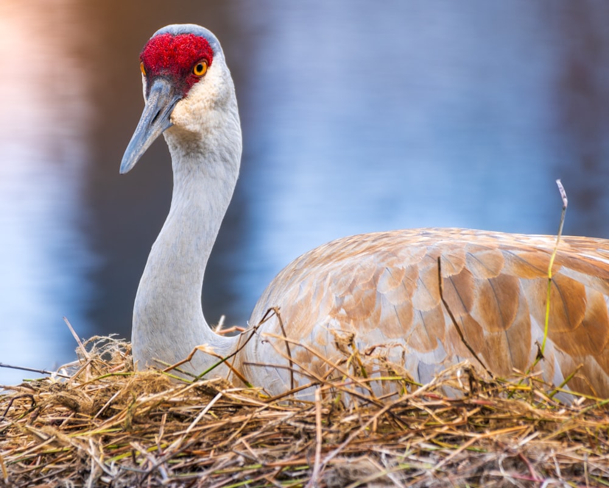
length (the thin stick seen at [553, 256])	15.5 cm
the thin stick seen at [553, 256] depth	89.6 cm
